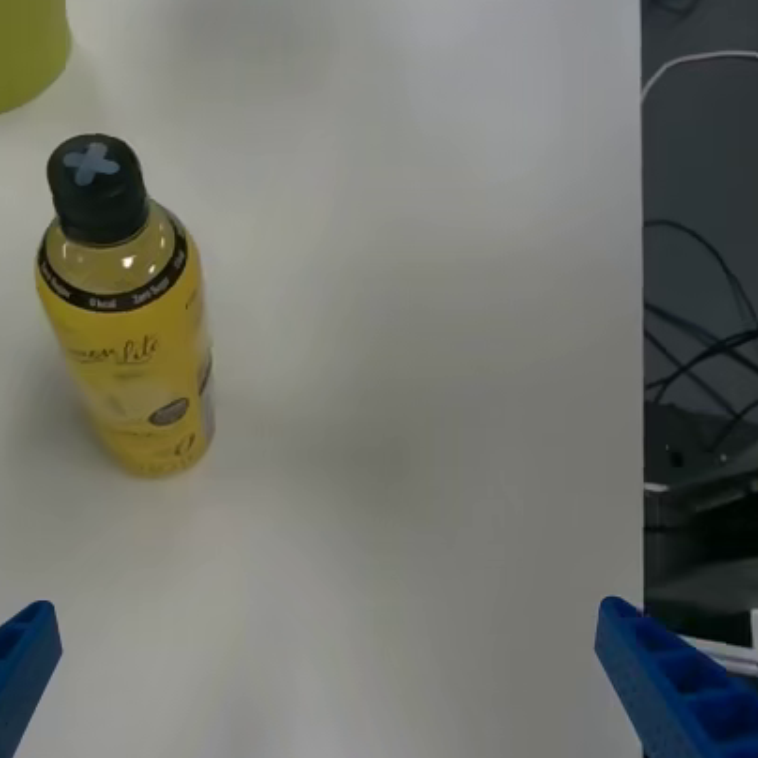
On which side should I place a label so it stays clear of the dark cap @ <96, 188>, left or right? right
Could the gripper sweep through the whole right half of the photo and hit the dark cap @ <96, 188>? no
Which should you avoid if you want the larger object, the bottle @ <121, 288> or the dark cap @ <96, 188>? the dark cap
Would placing the dark cap @ <96, 188> require less free space than placing the bottle @ <121, 288>? yes
